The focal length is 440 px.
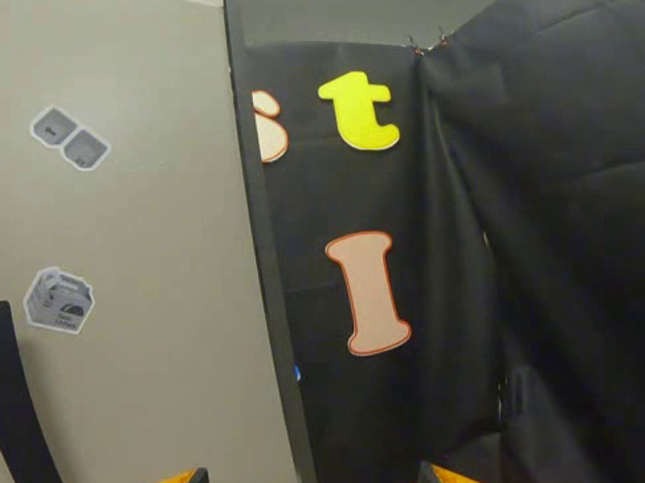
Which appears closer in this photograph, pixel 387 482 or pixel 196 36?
pixel 196 36

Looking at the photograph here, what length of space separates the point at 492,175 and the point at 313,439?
823 mm

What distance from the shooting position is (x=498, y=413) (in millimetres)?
934

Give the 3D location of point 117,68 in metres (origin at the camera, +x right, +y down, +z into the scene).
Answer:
(-0.171, -0.176, 0.303)

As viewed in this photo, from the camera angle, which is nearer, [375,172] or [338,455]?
[338,455]

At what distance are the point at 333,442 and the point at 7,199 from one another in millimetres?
823

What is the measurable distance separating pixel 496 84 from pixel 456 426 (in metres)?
0.98

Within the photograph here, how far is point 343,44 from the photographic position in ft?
3.83

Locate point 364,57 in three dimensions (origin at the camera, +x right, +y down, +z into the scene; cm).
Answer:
(13.1, -64.1, 117.0)

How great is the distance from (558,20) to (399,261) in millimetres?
774

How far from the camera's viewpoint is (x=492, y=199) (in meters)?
1.00

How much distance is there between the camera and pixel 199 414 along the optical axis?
0.29 meters

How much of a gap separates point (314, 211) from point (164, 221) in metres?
0.65

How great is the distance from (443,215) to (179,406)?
0.94 m

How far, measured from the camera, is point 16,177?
242mm

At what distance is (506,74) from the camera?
2.914ft

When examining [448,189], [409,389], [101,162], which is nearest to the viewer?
[101,162]

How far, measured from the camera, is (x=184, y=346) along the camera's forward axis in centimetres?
29.5

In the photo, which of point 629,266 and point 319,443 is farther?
point 319,443

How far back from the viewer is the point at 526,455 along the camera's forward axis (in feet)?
2.74

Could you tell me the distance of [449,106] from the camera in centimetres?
110.6

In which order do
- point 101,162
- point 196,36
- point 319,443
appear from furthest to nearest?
point 319,443 → point 196,36 → point 101,162

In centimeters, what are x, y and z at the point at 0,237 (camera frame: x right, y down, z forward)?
(-21.9, -1.2, 22.8)
